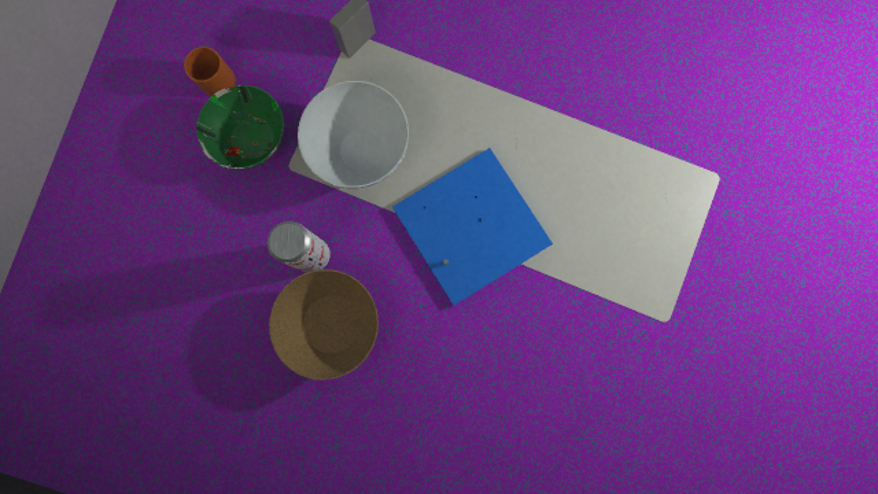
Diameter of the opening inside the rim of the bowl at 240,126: 121 millimeters
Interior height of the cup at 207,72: 54 millimeters
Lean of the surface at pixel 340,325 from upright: 90°
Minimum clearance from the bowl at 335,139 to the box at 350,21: 72 millimeters
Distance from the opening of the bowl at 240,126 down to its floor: 50 millimeters
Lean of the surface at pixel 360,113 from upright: 39°
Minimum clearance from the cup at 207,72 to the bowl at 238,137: 21 millimeters
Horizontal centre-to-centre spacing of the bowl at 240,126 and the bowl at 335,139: 167 millimeters
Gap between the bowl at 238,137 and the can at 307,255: 114 millimeters
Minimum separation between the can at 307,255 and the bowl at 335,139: 71 millimeters
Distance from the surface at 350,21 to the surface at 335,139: 167 millimeters
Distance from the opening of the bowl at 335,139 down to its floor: 74 millimeters
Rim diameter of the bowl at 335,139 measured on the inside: 149 millimeters
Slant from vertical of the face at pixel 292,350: 31°
